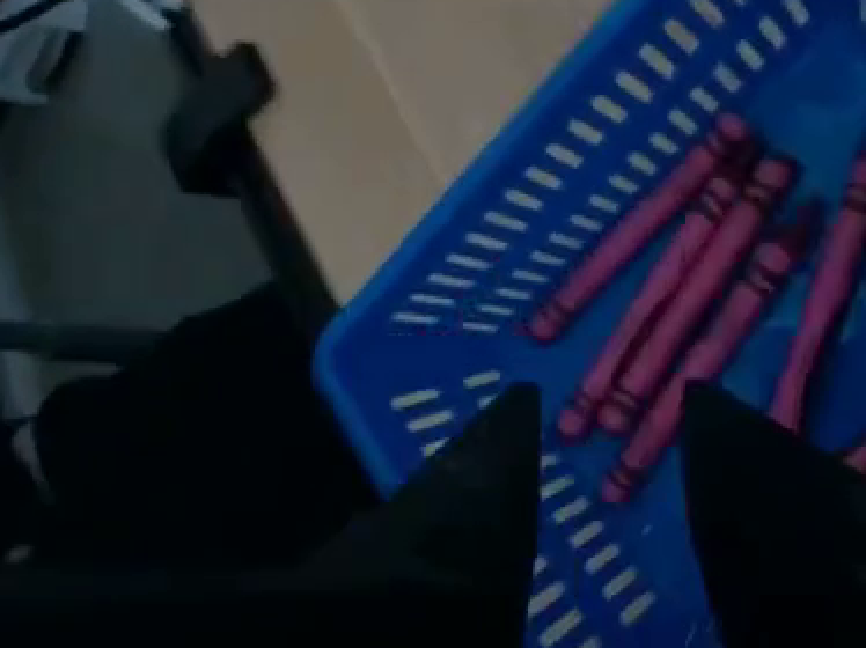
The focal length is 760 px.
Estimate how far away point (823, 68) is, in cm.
17.7
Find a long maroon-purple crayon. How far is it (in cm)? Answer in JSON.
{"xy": [725, 146], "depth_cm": 18.0}
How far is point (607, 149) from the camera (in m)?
0.174
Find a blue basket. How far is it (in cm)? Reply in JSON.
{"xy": [827, 12], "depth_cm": 16.8}
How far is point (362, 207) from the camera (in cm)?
25.1
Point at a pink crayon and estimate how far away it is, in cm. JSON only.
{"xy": [781, 248], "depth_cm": 17.7}
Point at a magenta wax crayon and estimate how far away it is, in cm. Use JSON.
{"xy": [776, 170], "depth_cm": 17.5}
